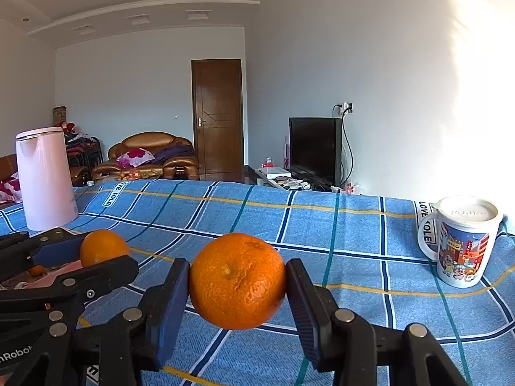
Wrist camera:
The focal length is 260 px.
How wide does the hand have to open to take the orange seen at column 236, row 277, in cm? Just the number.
4.3
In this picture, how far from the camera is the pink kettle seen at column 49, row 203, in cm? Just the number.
44.8
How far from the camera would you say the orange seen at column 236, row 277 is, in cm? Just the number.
10.4
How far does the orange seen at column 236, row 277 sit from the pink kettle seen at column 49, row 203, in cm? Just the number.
52.7
